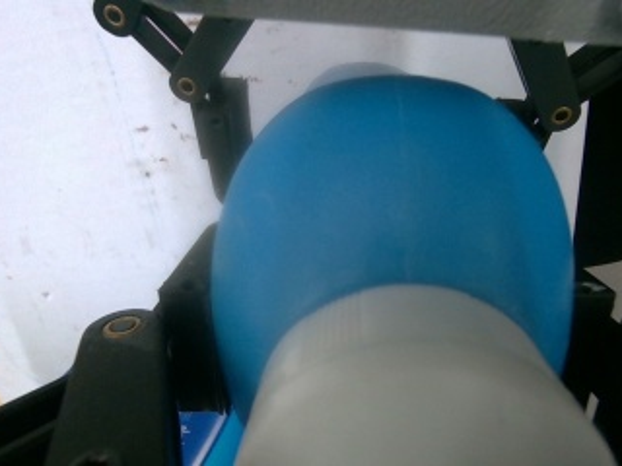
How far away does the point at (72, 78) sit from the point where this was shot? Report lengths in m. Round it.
Its depth is about 0.29 metres.
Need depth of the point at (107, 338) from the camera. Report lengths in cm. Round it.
Looks like 8 centimetres.
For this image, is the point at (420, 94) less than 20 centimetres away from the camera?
Yes.
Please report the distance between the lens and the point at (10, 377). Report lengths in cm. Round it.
Looks like 40 centimetres.
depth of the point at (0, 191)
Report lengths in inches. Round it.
The depth is 13 inches.
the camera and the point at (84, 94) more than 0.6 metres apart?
No.
